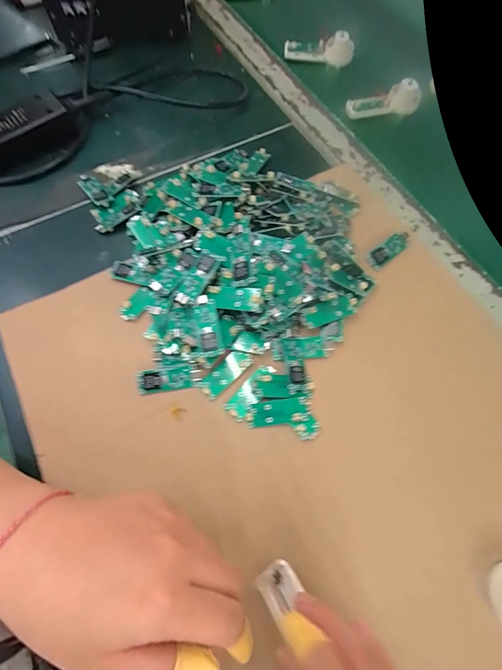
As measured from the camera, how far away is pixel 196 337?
270 mm

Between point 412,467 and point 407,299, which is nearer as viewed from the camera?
point 412,467

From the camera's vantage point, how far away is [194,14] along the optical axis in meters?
0.459

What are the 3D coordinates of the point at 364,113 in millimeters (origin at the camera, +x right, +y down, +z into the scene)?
(144, -280, 416)

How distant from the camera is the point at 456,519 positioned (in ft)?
0.829

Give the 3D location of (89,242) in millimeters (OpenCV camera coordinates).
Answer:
(-165, -95, 336)

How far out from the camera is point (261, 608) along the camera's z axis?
0.712 feet

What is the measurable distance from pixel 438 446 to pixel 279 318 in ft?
0.573

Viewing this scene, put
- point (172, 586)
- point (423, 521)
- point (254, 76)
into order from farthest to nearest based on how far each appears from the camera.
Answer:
1. point (254, 76)
2. point (423, 521)
3. point (172, 586)

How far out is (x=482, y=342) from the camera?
0.300 meters

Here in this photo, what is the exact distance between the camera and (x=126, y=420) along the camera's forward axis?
26.5 centimetres

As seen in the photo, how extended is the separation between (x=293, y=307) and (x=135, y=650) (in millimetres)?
231

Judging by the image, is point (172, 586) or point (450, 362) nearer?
point (172, 586)

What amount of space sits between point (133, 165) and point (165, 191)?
0.309ft

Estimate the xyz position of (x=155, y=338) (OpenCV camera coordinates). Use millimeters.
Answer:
(-83, 3, 285)

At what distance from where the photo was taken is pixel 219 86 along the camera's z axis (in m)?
0.430

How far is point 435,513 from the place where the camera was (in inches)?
10.20

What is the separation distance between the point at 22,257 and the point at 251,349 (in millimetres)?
252

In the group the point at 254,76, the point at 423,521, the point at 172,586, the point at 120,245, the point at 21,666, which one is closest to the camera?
the point at 172,586

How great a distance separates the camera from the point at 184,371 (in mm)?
277

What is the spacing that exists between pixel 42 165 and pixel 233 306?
11.11 inches

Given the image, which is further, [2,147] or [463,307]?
[2,147]

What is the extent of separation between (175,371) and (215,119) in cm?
31.7
